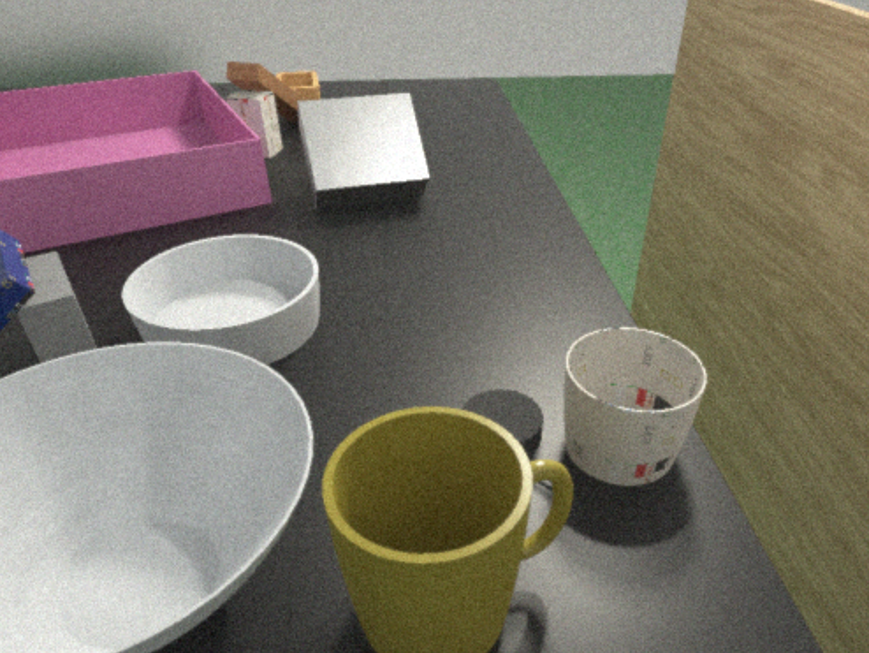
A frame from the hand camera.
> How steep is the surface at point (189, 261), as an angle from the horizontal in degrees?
84 deg.
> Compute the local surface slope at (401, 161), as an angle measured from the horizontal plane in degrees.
43 deg.
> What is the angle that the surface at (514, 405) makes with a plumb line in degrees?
90 deg.
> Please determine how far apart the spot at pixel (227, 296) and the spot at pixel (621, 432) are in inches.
15 inches.
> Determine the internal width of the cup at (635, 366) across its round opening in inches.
3 inches.
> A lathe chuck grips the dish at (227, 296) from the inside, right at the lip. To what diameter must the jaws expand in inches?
5 inches.
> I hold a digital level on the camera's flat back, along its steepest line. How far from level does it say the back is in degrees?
56 deg.
